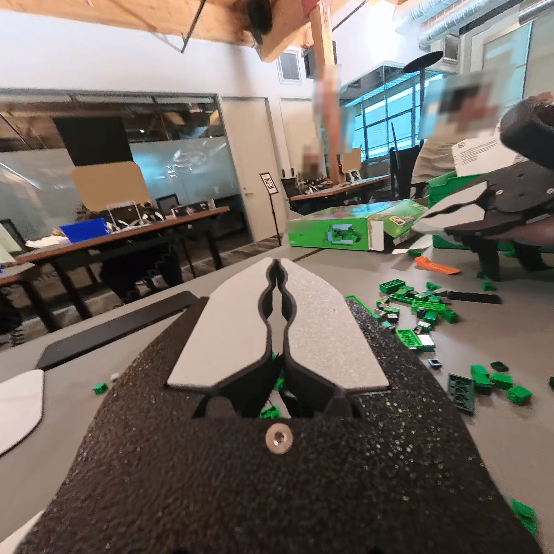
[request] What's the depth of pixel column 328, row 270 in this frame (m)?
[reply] Approximately 0.47 m.
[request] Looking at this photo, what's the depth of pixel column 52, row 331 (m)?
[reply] Approximately 1.54 m.
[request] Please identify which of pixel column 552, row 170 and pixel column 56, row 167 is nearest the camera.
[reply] Pixel column 552, row 170.
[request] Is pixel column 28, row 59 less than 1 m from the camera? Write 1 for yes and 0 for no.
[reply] 0
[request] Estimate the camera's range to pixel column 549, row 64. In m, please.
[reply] Approximately 4.10 m.
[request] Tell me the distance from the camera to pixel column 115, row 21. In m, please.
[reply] Approximately 2.75 m.
